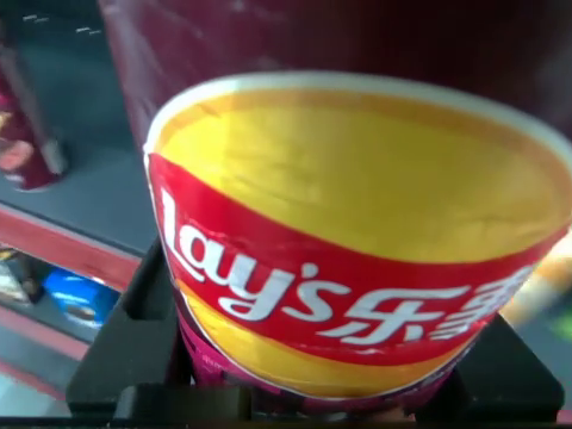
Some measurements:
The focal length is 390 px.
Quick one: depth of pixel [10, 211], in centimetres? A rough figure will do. Roughly 38 centimetres
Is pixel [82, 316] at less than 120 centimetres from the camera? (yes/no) Yes
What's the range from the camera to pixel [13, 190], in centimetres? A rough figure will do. Roughly 40 centimetres
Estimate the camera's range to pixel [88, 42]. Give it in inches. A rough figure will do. Roughly 22 inches
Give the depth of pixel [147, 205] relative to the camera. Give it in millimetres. Roughly 402 millimetres
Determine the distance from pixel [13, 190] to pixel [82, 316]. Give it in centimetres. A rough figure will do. Roughly 36 centimetres
